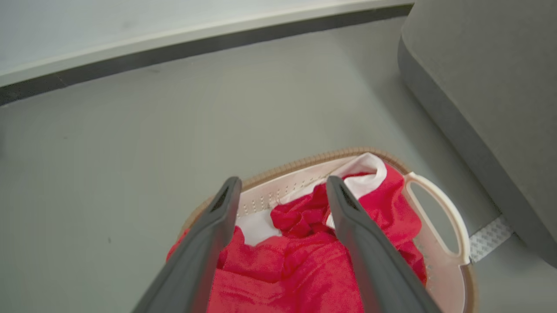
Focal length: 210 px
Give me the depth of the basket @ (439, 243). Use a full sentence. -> The range from the camera to the basket @ (439, 243) is 236 millimetres.
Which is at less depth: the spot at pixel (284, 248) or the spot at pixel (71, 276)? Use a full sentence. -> The nearer to the camera, of the spot at pixel (284, 248) and the spot at pixel (71, 276), is the spot at pixel (284, 248).
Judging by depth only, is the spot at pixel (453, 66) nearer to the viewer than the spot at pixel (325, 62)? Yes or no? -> yes
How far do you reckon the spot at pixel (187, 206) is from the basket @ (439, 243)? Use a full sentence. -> A string stretched from the spot at pixel (187, 206) to the basket @ (439, 243) would measure 367 millimetres.
